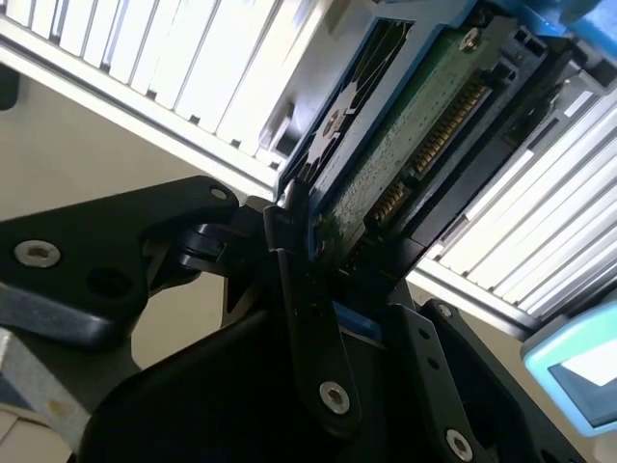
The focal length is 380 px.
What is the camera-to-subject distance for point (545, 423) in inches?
3.50

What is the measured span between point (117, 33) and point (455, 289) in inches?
16.25

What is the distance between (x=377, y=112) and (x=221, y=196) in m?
0.054

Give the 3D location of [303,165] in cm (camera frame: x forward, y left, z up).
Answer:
(17.5, 0.2, 2.9)

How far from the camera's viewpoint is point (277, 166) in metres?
0.363

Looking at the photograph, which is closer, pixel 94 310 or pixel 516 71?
pixel 94 310

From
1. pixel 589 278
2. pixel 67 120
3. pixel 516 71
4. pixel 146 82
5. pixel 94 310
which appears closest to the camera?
pixel 94 310

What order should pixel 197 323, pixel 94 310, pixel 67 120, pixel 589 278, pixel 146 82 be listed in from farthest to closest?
pixel 197 323
pixel 67 120
pixel 589 278
pixel 146 82
pixel 94 310

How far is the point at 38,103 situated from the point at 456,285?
1.378 m

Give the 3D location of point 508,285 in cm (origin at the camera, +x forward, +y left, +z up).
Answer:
(42.2, -22.4, -6.1)

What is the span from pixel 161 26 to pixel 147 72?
1.58 inches

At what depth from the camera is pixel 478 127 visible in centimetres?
9.1

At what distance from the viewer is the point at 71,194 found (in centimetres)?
139.3

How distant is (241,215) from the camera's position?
119mm

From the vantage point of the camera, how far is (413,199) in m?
0.101

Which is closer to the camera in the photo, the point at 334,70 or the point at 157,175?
the point at 334,70

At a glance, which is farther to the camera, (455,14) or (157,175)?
(157,175)

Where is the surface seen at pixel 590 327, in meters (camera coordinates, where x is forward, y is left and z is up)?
(0.398, -0.299, -0.103)

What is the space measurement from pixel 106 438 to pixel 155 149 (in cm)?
134.6

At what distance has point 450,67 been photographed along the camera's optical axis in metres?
0.097

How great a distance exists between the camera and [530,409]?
0.091 m

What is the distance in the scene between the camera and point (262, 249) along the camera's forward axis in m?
0.112

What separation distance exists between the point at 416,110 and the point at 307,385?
76 millimetres
